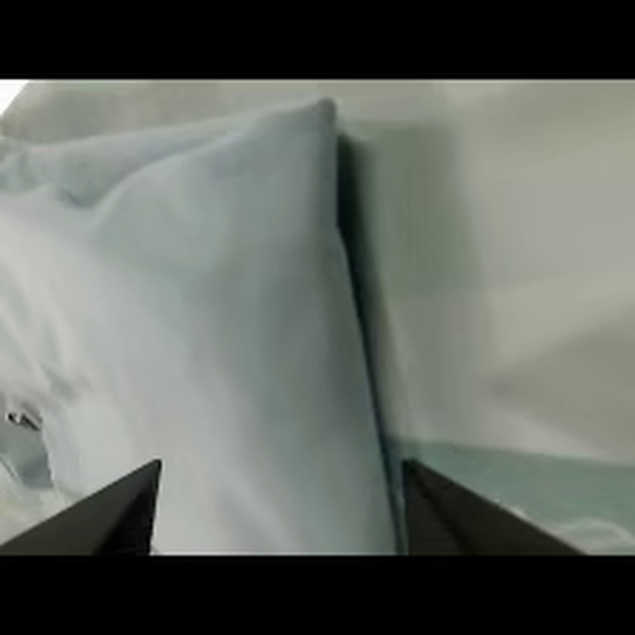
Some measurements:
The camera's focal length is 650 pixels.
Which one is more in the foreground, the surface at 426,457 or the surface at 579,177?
surface at 579,177
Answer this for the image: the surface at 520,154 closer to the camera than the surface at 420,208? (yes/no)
Yes
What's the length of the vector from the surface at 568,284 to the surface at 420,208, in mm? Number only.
40
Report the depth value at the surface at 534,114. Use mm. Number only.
129
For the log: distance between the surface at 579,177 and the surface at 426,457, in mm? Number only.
93
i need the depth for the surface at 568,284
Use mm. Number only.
135
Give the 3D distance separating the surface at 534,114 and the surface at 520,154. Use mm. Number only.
8
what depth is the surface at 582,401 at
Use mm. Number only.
142
